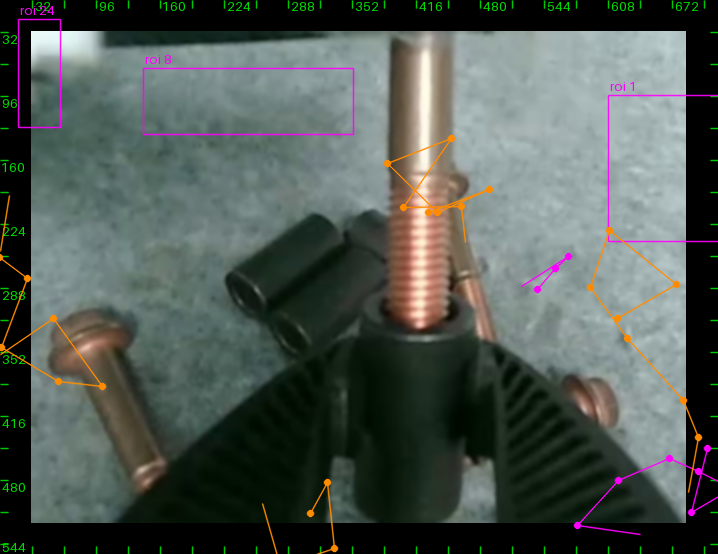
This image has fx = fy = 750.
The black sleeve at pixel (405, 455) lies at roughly 0.118 m from the camera.
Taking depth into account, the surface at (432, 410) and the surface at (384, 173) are 0.160 m apart.
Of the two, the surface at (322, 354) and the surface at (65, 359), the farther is the surface at (65, 359).
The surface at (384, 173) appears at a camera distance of 0.266 m.
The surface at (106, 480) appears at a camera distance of 0.193 m.
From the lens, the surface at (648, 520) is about 0.084 m away.
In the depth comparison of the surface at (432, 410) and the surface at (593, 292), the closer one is the surface at (432, 410).
